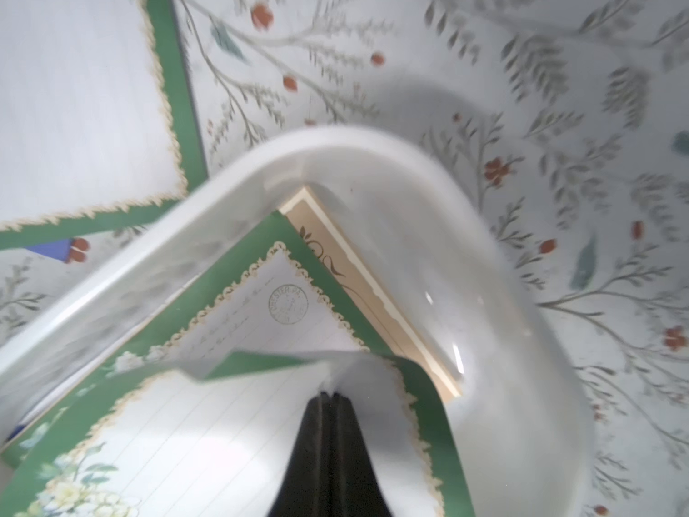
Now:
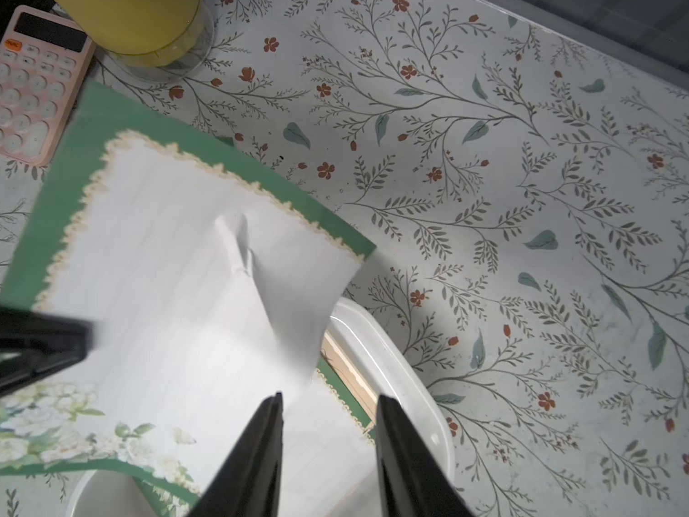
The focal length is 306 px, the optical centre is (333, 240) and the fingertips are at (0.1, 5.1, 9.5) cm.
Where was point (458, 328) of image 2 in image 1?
[558, 226]
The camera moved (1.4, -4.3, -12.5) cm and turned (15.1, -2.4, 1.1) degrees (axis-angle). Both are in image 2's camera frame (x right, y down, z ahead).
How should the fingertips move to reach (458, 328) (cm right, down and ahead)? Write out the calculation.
Match in image 1: (558, 226)
Lens distortion: small
Corrected for the turn = (558, 226) rotated by (-15.1, 2.4, -1.1) degrees = (584, 304)
Shift in x = 584 - 458 = 126 px
Pixels from centre = 584 - 333 = 251 px
Depth = (focal length * move right - pixels from centre * move ahead) / shift = (306 * 1.4 - 251 * (-12.5)) / 126 = (428.4 - (-3137.5)) / 126 = 3565.9 / 126 = 28.3 cm
Right of the camera: about 11.6 cm
Down from the camera: about 7.6 cm
Offset = (right, down, depth) - fingertips = (11.6, 7.6, 28.3) - (0.1, 5.1, 9.5) = (11.5, 2.5, 18.8) cm
Between the fingers? no
